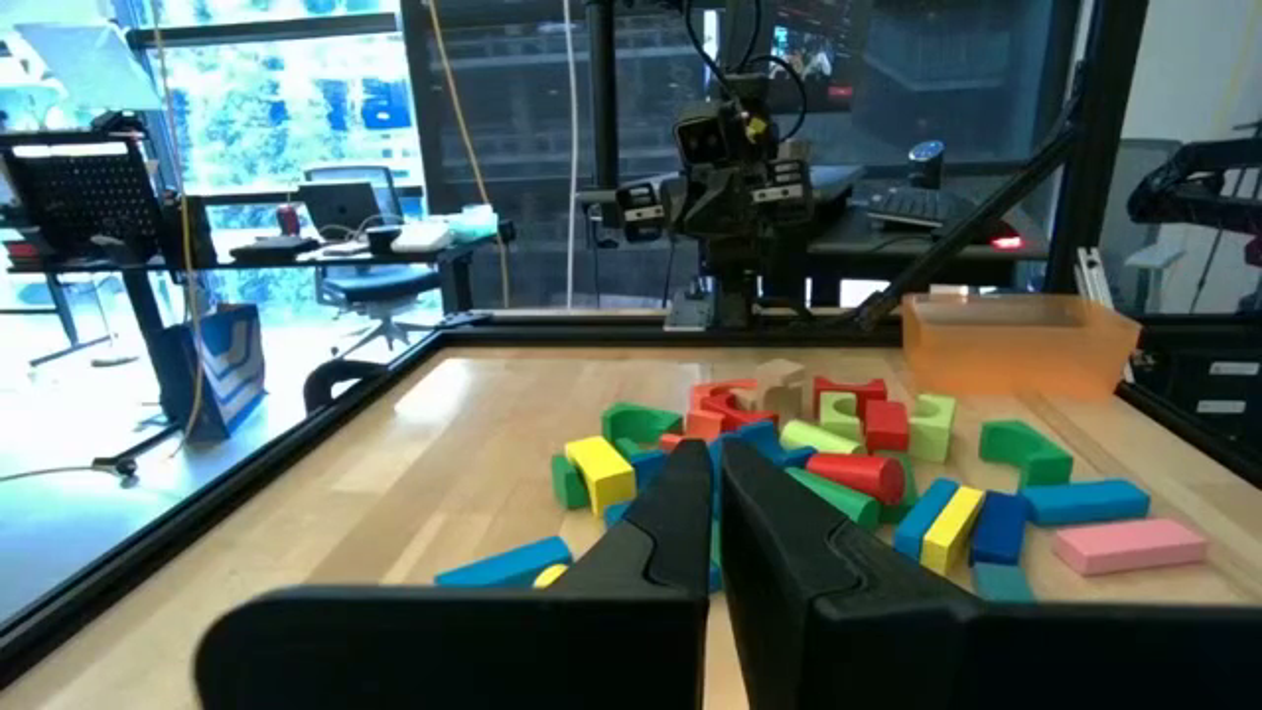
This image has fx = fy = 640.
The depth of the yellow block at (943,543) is 14 inches.
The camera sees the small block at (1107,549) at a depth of 14 inches.
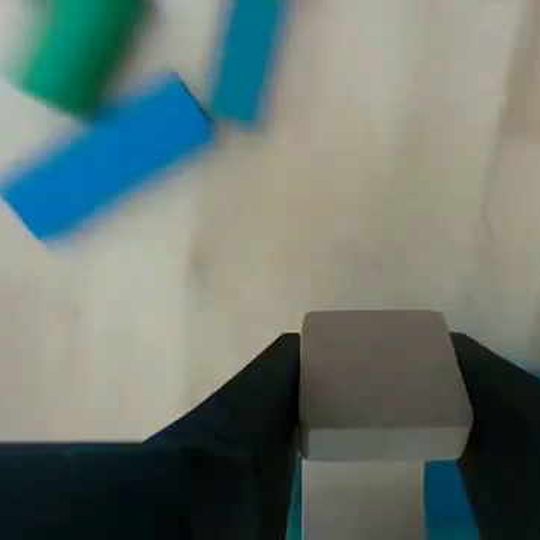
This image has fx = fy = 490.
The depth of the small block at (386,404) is 3 inches.
